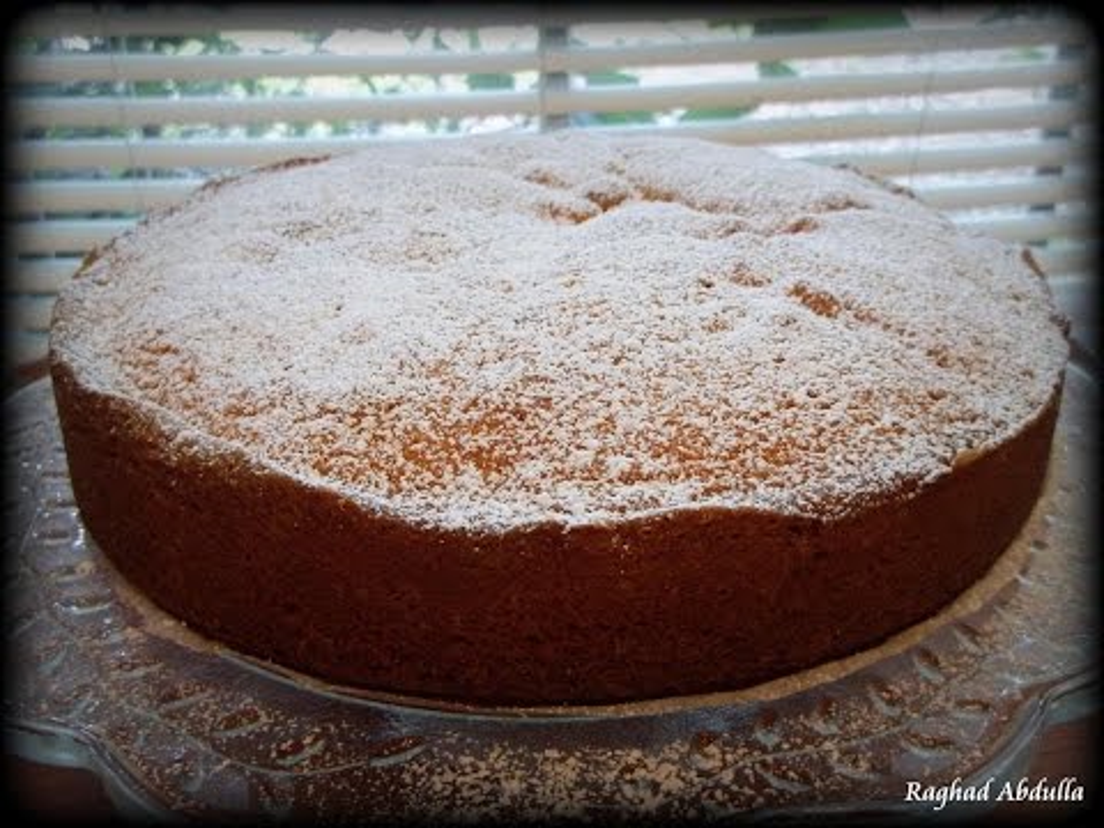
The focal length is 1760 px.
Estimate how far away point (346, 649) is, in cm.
40.4
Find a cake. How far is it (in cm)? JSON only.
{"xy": [555, 417], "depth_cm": 40.6}
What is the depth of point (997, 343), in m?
0.449
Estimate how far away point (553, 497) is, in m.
0.390
